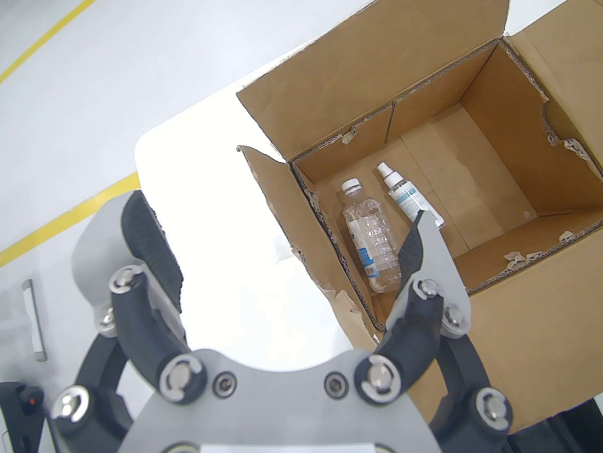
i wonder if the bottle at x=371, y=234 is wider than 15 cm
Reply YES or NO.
NO
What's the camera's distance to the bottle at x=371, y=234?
0.410 m
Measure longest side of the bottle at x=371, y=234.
0.185 m
